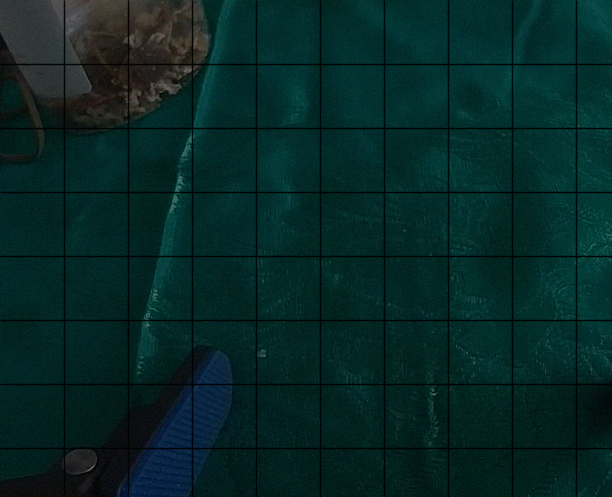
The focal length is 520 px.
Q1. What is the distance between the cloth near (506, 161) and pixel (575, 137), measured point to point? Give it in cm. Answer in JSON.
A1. {"estimate_cm": 2.6}

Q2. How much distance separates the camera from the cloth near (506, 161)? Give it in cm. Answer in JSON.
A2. {"estimate_cm": 14.7}

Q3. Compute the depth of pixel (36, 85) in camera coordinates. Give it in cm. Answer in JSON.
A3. {"estimate_cm": 17.6}

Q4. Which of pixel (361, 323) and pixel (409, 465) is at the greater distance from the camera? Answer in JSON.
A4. {"estimate": "pixel (361, 323)"}

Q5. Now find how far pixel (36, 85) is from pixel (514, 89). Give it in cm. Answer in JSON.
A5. {"estimate_cm": 18.0}

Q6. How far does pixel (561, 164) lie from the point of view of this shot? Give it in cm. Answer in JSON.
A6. {"estimate_cm": 14.2}

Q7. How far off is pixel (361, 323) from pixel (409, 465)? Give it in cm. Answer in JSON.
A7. {"estimate_cm": 3.8}

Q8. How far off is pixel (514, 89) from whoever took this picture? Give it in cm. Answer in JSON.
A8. {"estimate_cm": 16.3}

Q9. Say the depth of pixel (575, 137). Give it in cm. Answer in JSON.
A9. {"estimate_cm": 14.6}

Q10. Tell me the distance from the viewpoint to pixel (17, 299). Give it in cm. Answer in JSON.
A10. {"estimate_cm": 15.5}

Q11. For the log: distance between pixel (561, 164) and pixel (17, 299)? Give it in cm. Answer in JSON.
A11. {"estimate_cm": 18.1}

